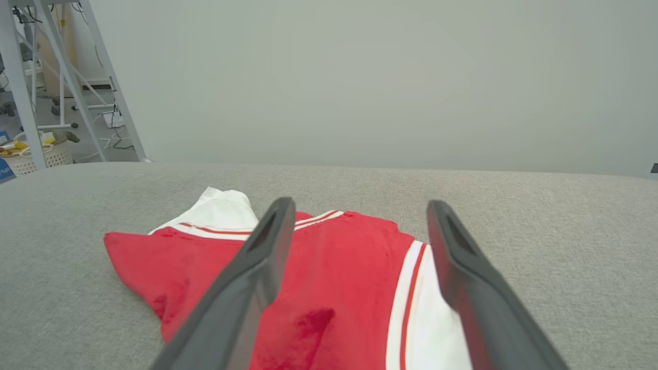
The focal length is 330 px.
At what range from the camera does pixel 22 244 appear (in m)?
0.37

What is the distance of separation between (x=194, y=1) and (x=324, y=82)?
0.30 metres

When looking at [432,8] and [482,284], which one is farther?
[432,8]

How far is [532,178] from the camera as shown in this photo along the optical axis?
428mm

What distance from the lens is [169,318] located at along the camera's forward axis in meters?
0.25

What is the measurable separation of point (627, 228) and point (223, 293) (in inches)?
15.93

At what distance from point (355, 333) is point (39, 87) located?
121.23 inches

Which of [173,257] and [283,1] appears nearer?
[173,257]

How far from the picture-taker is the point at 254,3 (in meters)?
0.62

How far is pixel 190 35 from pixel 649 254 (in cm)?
80.3

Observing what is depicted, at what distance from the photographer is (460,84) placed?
1.949 ft

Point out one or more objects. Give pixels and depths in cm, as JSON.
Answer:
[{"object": "garment", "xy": [336, 301], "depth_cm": 20.6}]

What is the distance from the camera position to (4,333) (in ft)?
0.89

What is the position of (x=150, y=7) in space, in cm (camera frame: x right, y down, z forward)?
(-36.6, -36.4, 68.3)

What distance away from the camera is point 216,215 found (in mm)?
353

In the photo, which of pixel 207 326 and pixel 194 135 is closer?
pixel 207 326

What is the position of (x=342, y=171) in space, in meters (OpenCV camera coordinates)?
(0.020, -0.019, 0.483)

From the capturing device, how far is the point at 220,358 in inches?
2.51
